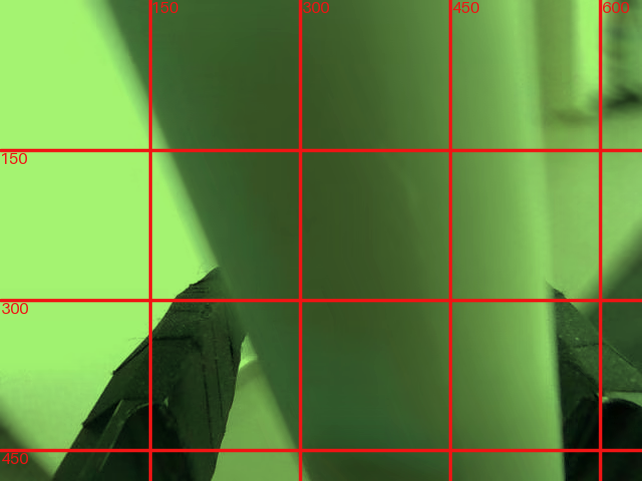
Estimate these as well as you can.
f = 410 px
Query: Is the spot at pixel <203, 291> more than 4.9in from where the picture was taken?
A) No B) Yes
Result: A
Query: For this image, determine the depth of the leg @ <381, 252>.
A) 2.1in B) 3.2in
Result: A
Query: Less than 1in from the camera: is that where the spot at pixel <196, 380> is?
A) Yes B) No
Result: B
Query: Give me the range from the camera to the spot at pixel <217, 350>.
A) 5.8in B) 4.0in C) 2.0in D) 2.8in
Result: D
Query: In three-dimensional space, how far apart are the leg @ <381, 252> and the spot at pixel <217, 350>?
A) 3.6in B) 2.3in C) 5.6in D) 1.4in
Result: D
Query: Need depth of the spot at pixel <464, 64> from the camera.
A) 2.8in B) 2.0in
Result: B
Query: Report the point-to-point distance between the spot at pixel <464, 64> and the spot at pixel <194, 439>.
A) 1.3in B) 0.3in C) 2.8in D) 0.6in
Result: C
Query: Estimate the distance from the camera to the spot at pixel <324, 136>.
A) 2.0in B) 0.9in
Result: A
